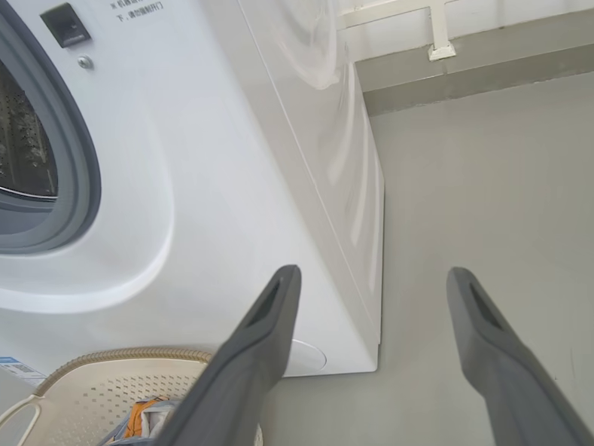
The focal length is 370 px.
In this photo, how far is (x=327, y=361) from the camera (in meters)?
0.445

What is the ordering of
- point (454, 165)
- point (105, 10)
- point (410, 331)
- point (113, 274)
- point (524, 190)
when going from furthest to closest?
1. point (454, 165)
2. point (524, 190)
3. point (410, 331)
4. point (113, 274)
5. point (105, 10)

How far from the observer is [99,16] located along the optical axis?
21.0cm

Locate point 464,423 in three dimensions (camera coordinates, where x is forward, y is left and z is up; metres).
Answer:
(0.384, -0.182, -0.220)

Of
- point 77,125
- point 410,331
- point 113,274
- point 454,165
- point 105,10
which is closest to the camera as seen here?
point 105,10

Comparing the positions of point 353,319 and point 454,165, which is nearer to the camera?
point 353,319

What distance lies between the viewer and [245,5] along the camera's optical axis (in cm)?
23.8

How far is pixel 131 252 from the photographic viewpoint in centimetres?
37.9

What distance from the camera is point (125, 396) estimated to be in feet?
1.764

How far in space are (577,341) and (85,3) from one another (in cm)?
54.2

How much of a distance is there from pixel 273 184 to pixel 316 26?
22.1 centimetres

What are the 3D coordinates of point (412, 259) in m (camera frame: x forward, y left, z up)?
(0.571, -0.183, -0.058)

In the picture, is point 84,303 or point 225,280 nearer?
point 225,280

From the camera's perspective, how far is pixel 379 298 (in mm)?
515

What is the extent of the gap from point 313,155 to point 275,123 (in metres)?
0.073

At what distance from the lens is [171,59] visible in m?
0.218

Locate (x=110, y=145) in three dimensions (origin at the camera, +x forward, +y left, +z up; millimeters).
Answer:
(294, 134, 57)

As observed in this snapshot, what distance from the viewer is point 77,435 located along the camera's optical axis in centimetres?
50.7

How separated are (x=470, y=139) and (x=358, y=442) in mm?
604

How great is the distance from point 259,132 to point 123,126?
4.01 inches

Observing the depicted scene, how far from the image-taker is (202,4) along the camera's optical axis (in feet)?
0.654

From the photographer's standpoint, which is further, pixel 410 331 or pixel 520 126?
pixel 520 126

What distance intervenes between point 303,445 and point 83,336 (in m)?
0.291
